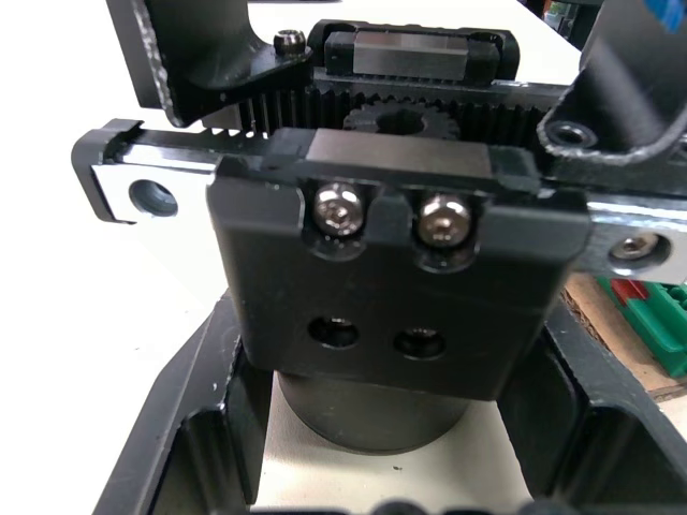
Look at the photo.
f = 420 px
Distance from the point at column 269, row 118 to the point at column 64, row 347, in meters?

0.078 m

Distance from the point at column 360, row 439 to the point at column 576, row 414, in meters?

0.040 m

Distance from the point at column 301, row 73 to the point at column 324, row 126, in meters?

0.009 m

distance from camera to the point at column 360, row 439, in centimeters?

8.3 cm

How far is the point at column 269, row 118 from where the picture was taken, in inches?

2.7 in

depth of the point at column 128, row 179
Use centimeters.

6.0 cm

